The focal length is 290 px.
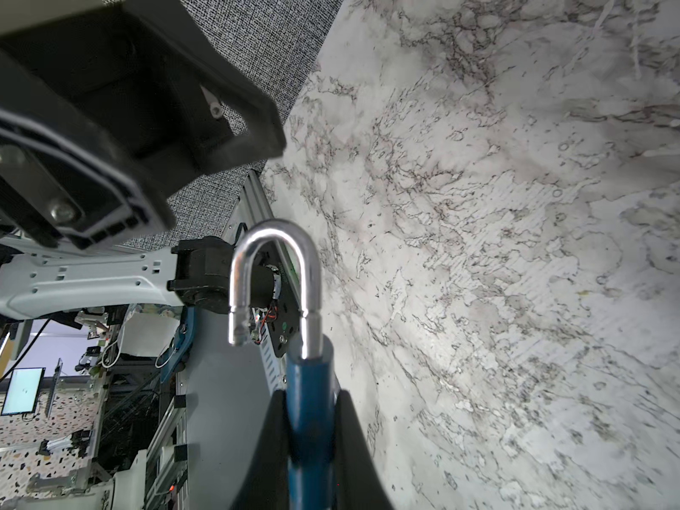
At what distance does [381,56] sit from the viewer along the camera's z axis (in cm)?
36.6

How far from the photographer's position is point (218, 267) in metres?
0.355

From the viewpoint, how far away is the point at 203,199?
648 mm

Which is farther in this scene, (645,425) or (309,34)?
(309,34)

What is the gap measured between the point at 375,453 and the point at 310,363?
24.9cm

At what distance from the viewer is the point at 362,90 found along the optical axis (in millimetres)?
384

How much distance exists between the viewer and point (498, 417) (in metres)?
0.207

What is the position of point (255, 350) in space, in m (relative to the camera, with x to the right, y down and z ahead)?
(-0.145, 0.150, 0.475)

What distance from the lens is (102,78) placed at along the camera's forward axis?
0.329 feet

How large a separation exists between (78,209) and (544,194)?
0.865ft

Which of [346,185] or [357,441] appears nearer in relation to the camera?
[357,441]

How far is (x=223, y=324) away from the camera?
0.601 meters

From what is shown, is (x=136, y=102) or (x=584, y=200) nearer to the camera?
(x=136, y=102)

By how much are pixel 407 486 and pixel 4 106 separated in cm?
31.2

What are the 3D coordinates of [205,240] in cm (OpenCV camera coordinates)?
(-18.4, -1.8, 37.2)

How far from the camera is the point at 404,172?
30.6 cm

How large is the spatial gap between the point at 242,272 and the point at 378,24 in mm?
427
